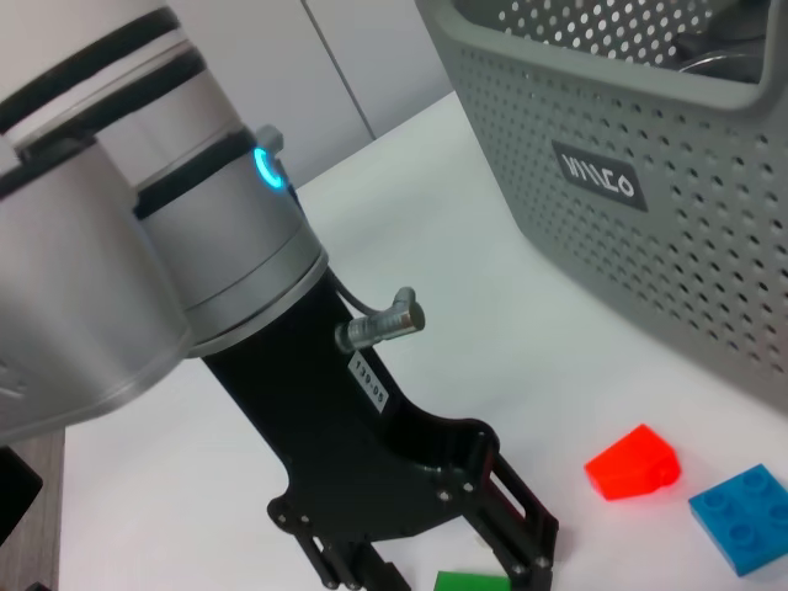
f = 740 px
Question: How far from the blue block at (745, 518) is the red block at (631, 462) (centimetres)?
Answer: 4.5 cm

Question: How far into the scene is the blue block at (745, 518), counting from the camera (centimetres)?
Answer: 26.6 cm

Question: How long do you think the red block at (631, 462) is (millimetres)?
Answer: 34 mm

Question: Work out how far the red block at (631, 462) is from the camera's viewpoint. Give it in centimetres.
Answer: 29.6 cm

